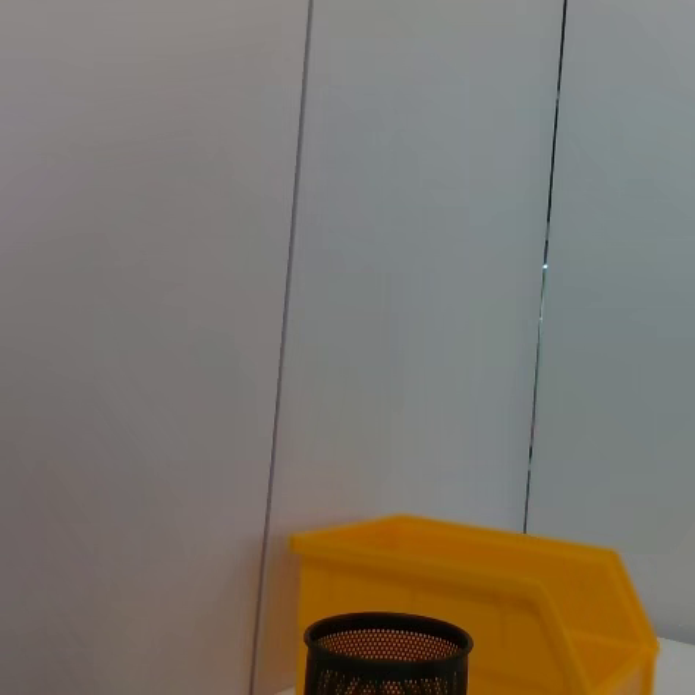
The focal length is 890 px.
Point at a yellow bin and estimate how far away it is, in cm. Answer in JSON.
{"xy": [554, 620], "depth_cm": 50.9}
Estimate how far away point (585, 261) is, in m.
0.967
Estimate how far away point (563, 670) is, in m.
0.507
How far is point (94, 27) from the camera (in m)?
0.496
